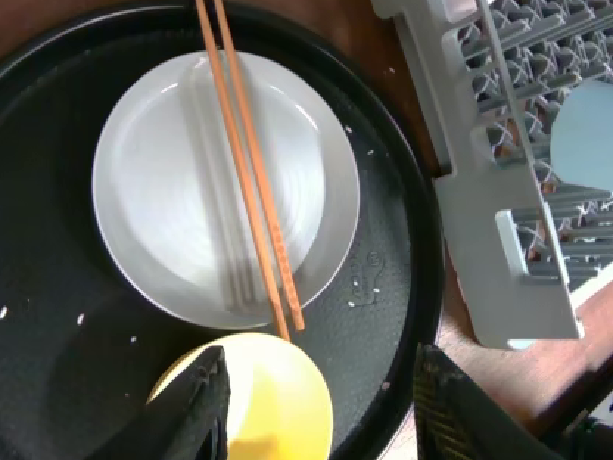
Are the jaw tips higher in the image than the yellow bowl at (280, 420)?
Yes.

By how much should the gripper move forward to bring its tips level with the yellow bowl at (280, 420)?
0.158 metres from the fingertips.

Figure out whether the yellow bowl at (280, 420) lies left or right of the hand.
Looks like left.

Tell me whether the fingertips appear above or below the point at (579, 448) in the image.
In the image, the fingertips are above the point at (579, 448).

